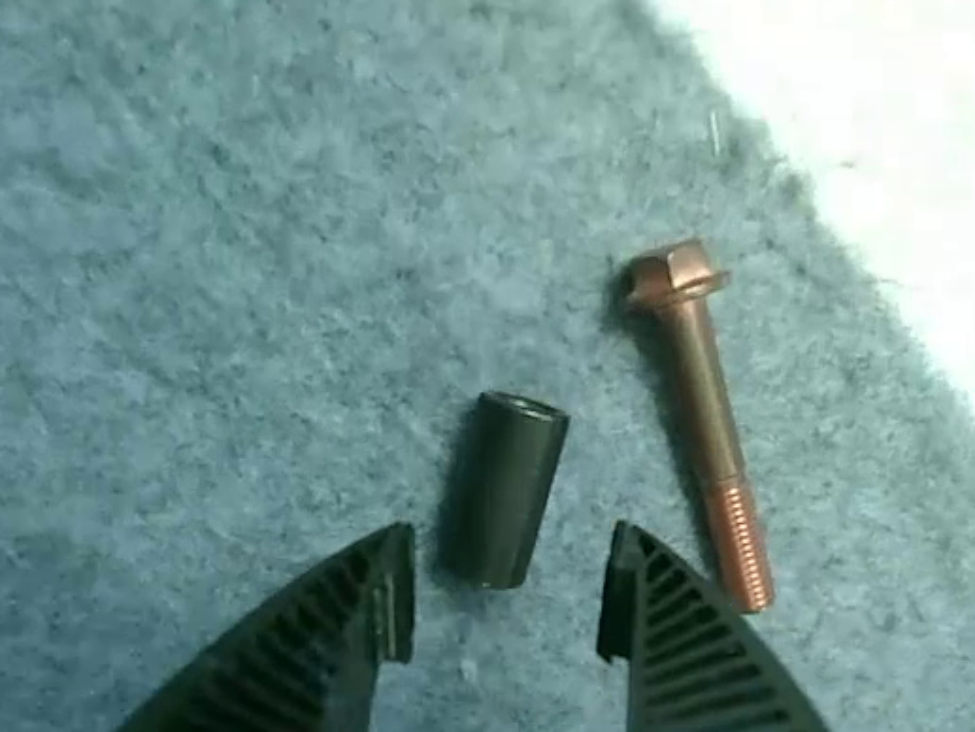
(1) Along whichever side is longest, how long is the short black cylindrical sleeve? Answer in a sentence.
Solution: It's about 1.4 inches long.
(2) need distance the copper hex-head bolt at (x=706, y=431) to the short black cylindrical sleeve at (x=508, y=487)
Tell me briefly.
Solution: Around 1.6 inches.
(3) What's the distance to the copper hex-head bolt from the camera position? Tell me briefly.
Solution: Looks like 6.5 inches.
